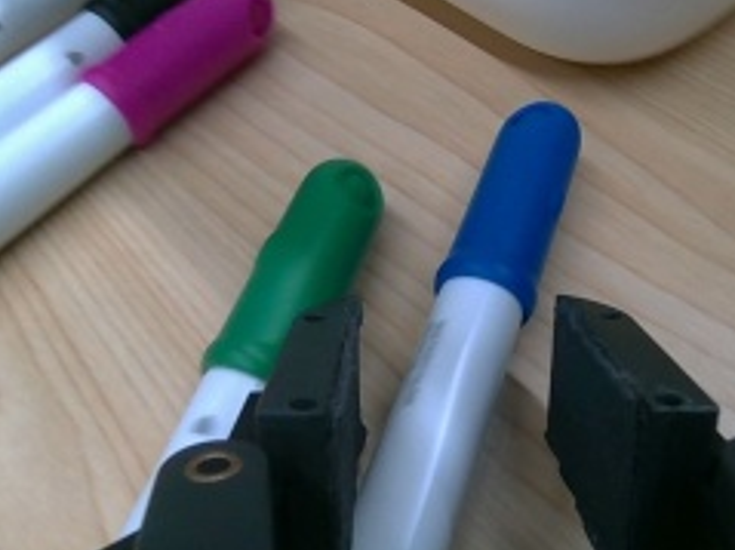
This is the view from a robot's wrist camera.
If I'm looking through this camera, how far away is the dark green marker at 296,262?
(A) 178 millimetres
(B) 318 millimetres
(C) 99 millimetres
(C) 99 millimetres
Tell me how far into the scene the blue-capped marker at 505,228 sits, measured from the camera.
(A) 100 millimetres
(B) 198 millimetres
(C) 141 millimetres
(D) 279 millimetres
(A) 100 millimetres
How far is the dark green marker at 296,262 to pixel 379,265?
(A) 6 millimetres
(B) 3 millimetres
(C) 14 millimetres
(D) 30 millimetres
(D) 30 millimetres
